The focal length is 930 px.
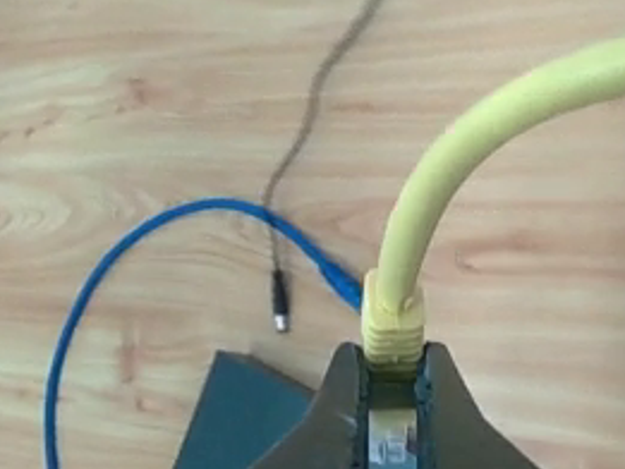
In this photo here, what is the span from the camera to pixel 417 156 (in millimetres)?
498

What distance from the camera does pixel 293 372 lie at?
51.9cm

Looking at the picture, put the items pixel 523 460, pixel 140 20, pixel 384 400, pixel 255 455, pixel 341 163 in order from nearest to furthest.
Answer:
pixel 523 460 → pixel 384 400 → pixel 255 455 → pixel 341 163 → pixel 140 20

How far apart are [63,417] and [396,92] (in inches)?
12.17

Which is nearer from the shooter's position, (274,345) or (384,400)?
(384,400)

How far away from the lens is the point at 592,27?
1.479ft

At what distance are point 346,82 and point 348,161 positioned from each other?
4.8 centimetres

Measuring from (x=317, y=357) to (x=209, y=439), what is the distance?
0.07 metres

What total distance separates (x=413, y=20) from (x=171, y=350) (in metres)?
0.25

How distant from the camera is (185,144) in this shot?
608 mm

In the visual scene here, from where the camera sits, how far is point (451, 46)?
0.50 meters

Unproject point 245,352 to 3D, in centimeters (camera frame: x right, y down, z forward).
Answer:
(-3.8, 6.9, 54.3)

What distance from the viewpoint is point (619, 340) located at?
16.23 inches

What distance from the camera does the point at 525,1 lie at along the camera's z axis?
1.565 feet

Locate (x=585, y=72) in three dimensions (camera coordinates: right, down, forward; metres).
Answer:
(0.030, -0.018, 0.101)

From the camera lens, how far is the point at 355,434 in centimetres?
10.5

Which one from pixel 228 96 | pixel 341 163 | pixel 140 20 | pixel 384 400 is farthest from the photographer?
pixel 140 20

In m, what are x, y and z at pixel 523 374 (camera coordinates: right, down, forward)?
(0.101, 0.067, 0.437)

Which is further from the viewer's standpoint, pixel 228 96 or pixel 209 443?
pixel 228 96

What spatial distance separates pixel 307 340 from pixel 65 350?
201 millimetres

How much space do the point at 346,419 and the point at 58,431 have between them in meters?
0.56

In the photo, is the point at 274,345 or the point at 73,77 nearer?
the point at 274,345

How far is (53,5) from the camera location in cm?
72.4
